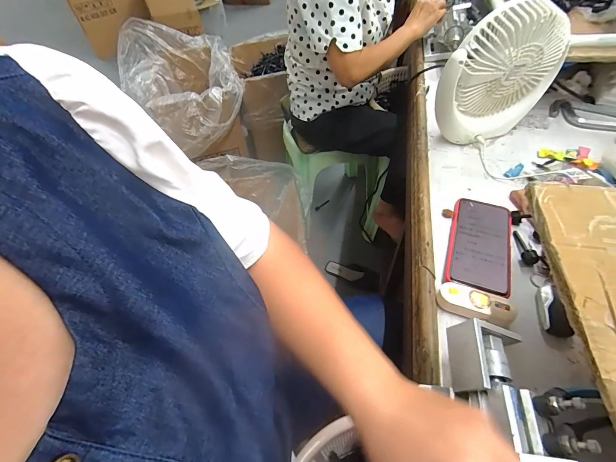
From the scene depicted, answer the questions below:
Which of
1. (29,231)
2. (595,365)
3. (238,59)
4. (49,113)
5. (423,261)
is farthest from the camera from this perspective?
(238,59)

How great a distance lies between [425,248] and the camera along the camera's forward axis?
0.452 meters

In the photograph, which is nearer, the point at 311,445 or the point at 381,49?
the point at 311,445

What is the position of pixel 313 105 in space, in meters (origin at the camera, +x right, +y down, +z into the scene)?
(0.016, -0.359, 0.913)

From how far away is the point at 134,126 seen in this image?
7.72 inches

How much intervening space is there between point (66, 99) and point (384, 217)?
100.7 cm

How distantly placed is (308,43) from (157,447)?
0.833 meters

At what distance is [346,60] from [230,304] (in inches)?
25.48

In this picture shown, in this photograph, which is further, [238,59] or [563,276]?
[238,59]

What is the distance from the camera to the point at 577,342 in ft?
1.212

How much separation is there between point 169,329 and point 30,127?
0.133 metres

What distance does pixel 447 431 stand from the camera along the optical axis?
19.8 cm

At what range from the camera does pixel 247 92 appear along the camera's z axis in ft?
4.402

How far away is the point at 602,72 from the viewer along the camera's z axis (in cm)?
65.4

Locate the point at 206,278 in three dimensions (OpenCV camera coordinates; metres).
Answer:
(-0.078, 0.037, 0.246)

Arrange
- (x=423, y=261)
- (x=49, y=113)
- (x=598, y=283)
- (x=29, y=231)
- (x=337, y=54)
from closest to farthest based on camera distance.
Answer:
(x=29, y=231)
(x=49, y=113)
(x=598, y=283)
(x=423, y=261)
(x=337, y=54)

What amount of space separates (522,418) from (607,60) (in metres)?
0.621

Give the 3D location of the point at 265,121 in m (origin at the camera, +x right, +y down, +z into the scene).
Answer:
(-0.190, -0.491, 1.432)

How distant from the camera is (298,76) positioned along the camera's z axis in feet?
2.890

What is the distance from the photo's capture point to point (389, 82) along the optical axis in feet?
3.592

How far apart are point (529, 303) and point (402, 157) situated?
1.813 feet

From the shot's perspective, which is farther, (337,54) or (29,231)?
(337,54)

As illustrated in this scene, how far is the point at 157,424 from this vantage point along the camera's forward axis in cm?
18.7
